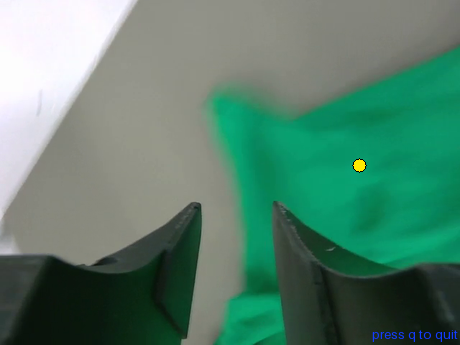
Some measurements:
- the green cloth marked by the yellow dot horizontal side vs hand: Right.
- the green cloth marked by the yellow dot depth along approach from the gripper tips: 2.6 inches.
